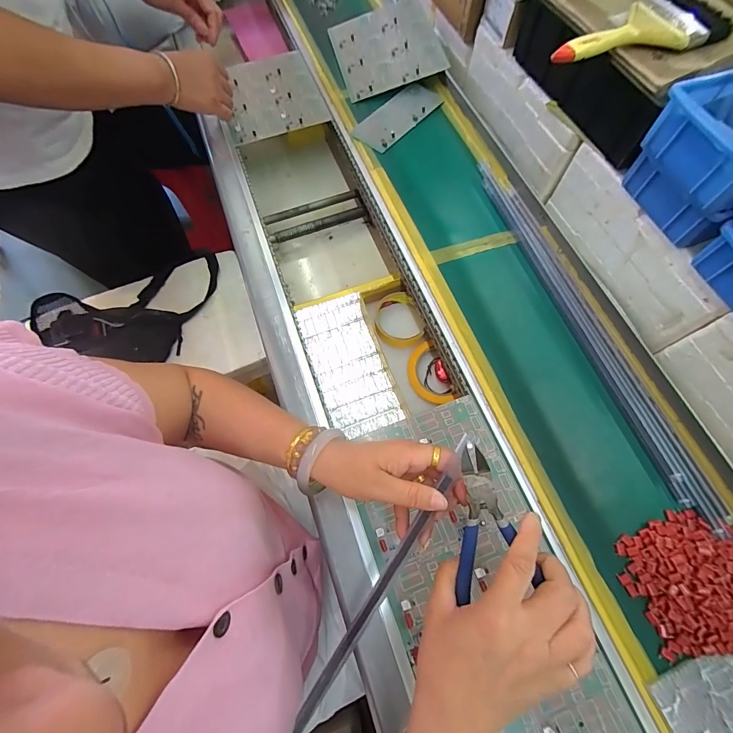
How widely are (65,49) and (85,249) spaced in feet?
3.179

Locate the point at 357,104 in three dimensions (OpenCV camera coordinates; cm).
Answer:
(-1.6, -46.7, 65.7)

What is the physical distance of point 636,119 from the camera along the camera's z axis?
43.1 centimetres

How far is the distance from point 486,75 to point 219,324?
664 millimetres

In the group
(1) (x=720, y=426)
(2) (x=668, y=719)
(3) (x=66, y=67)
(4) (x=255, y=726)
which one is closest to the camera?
(4) (x=255, y=726)

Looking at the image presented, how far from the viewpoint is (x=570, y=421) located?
17.23 inches

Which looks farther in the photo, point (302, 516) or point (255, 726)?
point (302, 516)

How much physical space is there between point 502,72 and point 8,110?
28.57 inches

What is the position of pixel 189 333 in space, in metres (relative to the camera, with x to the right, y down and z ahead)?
(-0.354, -0.066, 0.736)

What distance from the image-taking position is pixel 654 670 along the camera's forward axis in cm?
34.6

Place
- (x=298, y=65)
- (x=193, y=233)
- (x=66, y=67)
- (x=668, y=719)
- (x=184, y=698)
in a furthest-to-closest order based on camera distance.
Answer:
(x=193, y=233)
(x=298, y=65)
(x=66, y=67)
(x=668, y=719)
(x=184, y=698)

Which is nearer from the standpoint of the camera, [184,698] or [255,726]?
[184,698]

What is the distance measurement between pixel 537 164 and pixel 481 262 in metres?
0.214

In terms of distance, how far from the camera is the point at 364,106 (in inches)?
25.96

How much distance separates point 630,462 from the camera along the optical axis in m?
0.419

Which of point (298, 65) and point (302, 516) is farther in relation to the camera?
point (298, 65)

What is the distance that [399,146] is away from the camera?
0.604 m

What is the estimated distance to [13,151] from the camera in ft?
1.677

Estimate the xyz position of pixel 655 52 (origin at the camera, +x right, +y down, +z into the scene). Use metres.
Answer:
(0.343, -0.373, 0.437)

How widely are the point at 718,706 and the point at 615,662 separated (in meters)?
0.083

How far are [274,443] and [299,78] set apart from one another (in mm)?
712

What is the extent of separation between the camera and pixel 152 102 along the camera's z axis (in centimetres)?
52.5

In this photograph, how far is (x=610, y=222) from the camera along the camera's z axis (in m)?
0.517
